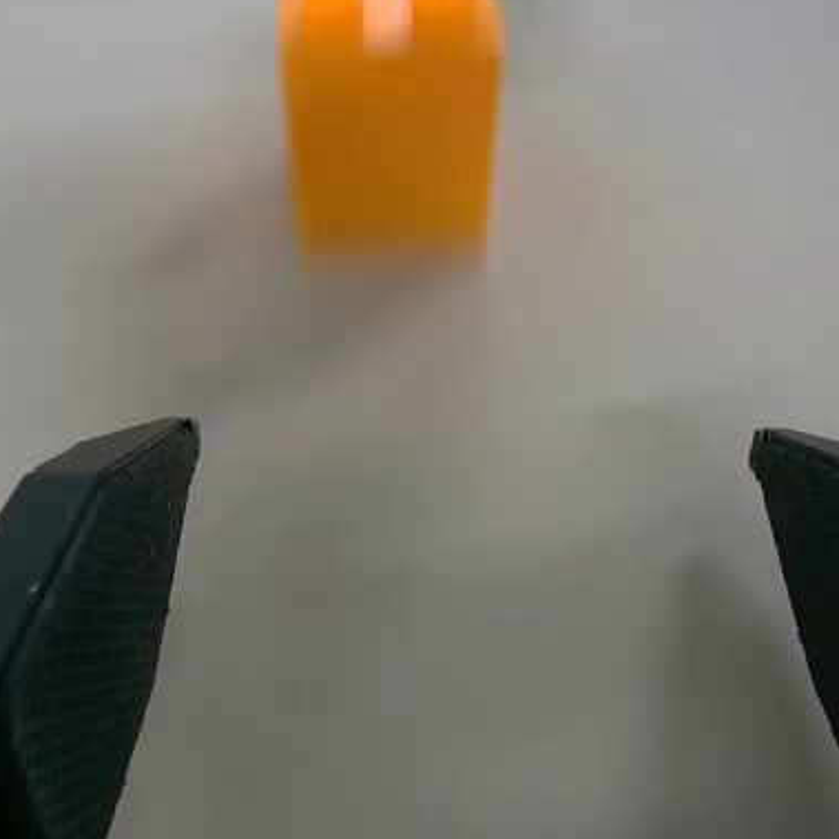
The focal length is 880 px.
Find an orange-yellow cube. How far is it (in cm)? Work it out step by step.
Pixel: (388, 21)
Endpoints: (284, 80), (499, 80)
Span in the image = 499 − 284 = 215 px
Physical span ≈ 3.2 cm
Distance from the camera = focal length × physical span / span in the image = 880 × 3.2 / 215 = 13.1 cm
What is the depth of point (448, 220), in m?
0.15
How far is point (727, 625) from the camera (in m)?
0.10
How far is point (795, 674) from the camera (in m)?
0.10
